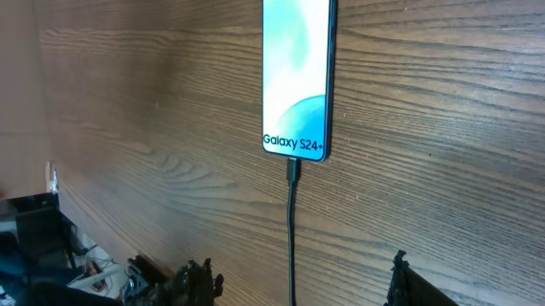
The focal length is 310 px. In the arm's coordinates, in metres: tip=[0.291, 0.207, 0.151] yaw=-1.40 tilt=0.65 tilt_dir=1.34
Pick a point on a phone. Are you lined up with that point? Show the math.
Phone: at (299, 26)
Where the gripper would land if lowered straight down: (433, 180)
Gap right in the picture ≈ -0.115 m
Gap up in the picture ≈ 0.120 m
Picture right, in the arm's axes = (cos(yaw), sin(yaw)) = (cos(-1.40), sin(-1.40)) = (0.170, -0.985)
Picture up, in the arm's axes = (-sin(yaw), cos(yaw)) = (0.985, 0.170)
Move = gap right × picture right + gap up × picture up = -0.115 × (0.170, -0.985) + 0.120 × (0.985, 0.170) = (0.099, 0.134) m
Goal = tip + move = (0.291, 0.207) + (0.099, 0.134) = (0.390, 0.341) m
Distance to move = √(0.099² + 0.134²) = 0.167 m
Lined up (within 0.02 m)? 0.167 ≥ 0.02, so no
